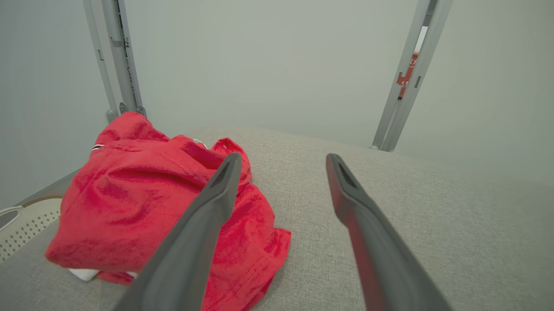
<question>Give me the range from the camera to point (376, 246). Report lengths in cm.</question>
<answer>6.3 cm.</answer>
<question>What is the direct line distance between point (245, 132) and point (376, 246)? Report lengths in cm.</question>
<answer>44.2 cm.</answer>
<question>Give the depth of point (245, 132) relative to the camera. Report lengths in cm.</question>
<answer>48.8 cm.</answer>
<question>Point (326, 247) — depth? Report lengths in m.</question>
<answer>0.236 m.</answer>
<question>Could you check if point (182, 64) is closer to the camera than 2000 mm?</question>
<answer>Yep.</answer>
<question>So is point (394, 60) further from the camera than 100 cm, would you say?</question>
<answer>Nope.</answer>
